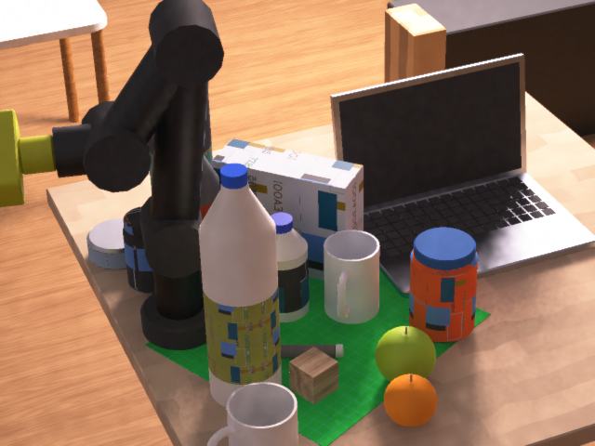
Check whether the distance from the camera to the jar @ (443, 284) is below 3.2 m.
Yes
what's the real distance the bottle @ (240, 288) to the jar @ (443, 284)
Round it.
0.3 m
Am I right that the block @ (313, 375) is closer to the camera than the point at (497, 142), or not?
Yes
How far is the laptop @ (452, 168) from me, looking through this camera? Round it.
2.1 m
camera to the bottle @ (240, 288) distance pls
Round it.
1.6 m
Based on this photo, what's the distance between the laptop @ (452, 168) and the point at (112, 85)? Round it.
2.0 m
